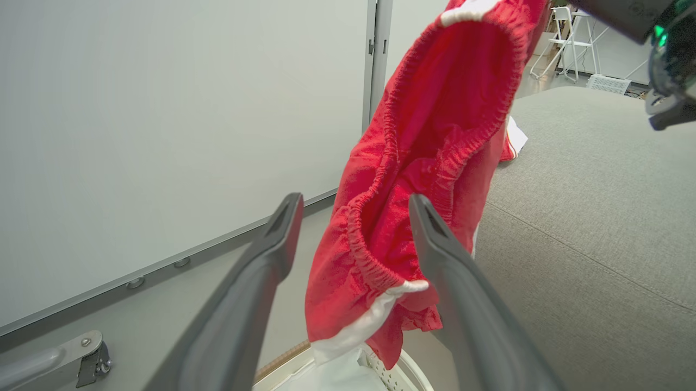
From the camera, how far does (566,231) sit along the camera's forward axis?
33.1cm

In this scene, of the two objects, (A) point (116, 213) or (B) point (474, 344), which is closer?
(B) point (474, 344)

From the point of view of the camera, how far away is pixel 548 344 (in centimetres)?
33.5

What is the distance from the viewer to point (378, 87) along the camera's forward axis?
0.774 m

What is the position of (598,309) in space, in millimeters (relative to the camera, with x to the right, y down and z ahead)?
(290, 144, 291)

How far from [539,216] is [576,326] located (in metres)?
0.140

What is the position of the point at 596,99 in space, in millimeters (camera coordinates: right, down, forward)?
(772, -271, 791)

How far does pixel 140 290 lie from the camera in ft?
1.964

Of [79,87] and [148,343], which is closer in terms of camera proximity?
[79,87]

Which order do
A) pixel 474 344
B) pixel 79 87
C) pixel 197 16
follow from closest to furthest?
pixel 474 344
pixel 79 87
pixel 197 16

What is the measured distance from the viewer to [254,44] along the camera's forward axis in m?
0.517

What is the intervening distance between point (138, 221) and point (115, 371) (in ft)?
0.925

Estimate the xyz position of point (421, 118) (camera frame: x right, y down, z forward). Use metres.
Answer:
(0.041, -0.038, 0.148)

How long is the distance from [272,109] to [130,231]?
0.390m

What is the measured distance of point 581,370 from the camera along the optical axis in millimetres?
310

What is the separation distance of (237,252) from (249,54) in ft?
1.614

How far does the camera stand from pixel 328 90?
673 mm

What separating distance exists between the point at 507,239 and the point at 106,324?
78.2 centimetres

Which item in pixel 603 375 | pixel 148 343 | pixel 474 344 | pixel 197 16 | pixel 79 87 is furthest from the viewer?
pixel 148 343

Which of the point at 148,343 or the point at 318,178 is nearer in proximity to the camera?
the point at 148,343

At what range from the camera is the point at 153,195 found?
20.47 inches

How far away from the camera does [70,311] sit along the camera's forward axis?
53.9cm

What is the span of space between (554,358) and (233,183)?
65.9 cm
